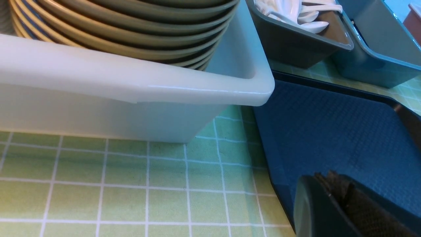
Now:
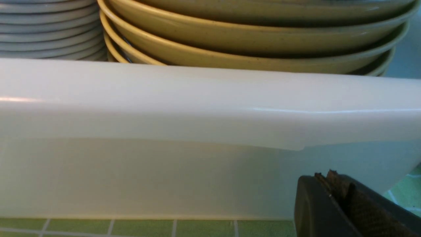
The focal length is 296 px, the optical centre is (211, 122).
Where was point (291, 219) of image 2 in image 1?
[147, 140]
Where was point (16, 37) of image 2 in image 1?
out of view
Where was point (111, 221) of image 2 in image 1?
[21, 134]
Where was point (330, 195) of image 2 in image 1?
on the gripper
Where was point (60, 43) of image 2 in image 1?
out of view
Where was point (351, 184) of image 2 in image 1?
on the gripper
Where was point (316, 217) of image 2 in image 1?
on the gripper
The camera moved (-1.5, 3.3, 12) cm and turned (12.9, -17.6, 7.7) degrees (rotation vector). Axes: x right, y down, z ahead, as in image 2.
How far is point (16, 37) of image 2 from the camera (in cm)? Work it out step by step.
Same point in image 1: out of view, so can't triangulate
Depth ~ 19.9 cm
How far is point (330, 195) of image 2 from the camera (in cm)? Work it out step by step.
Same point in image 1: it moves with the camera, so can't triangulate
Depth ~ 9.8 cm
